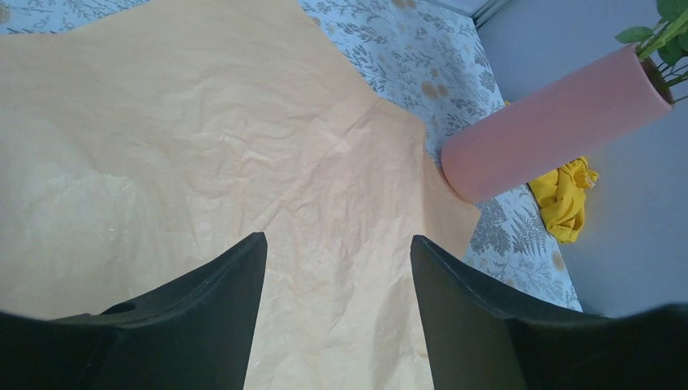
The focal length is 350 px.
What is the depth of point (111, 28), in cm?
35.9
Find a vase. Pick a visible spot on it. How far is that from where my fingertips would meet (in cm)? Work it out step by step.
Where the fingertips would meet: at (340, 243), depth: about 14.9 cm
Vase: at (603, 101), depth: about 39.1 cm
Forward = object depth - fingertip depth = 39.1 - 14.9 = 24.2 cm
Right of the fingertips: about 29.4 cm
Down from the fingertips: about -12.9 cm
Straight-line distance = sqrt(forward^2 + right^2 + down^2) = sqrt(24.2^2 + 29.4^2 + (-12.9)^2) = 40.2 cm
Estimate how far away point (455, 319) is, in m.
0.09
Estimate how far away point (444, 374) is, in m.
0.10
